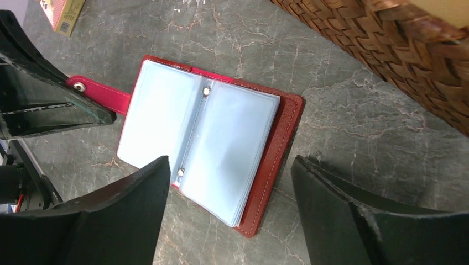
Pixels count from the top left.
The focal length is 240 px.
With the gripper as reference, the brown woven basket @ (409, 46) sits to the right.
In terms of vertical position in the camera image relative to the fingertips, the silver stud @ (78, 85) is further up.
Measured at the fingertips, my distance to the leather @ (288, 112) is 1.9in.
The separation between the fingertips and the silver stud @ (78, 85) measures 6.5in.
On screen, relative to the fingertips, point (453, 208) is lower.
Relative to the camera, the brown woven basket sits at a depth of 3.0in.
